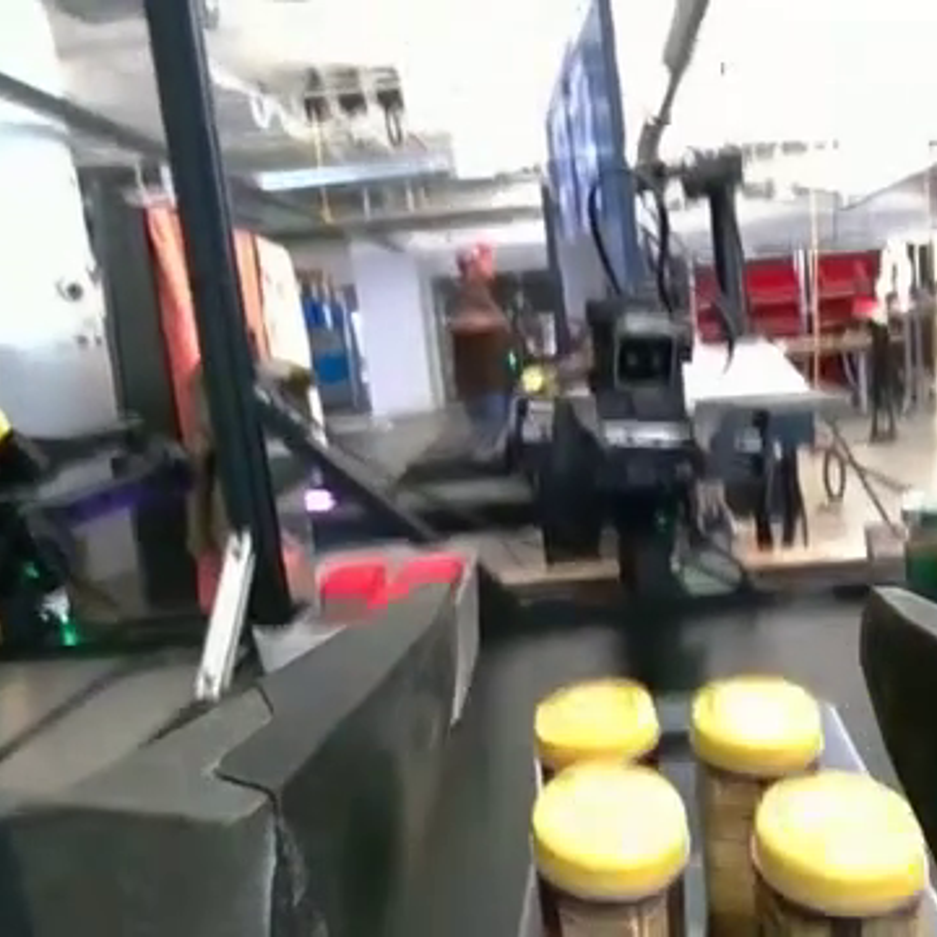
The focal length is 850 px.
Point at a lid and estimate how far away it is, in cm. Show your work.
Pixel: (758, 724)
Opposite edges: (693, 726), (821, 726)
Size in pixels = 821 - 693 = 128 px
True size ~ 4.9 cm
Distance = focal length * true size / size in pixels = 850 * 4.9 / 128 = 32.5 cm
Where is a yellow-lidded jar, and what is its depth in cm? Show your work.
Pixel: (612, 831)
Opposite edges: (534, 849), (688, 849)
Size in pixels = 688 - 534 = 154 px
True size ~ 4.8 cm
Distance = focal length * true size / size in pixels = 850 * 4.8 / 154 = 26.5 cm
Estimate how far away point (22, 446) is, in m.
0.829
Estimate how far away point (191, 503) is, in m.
1.071
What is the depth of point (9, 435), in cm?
80.5
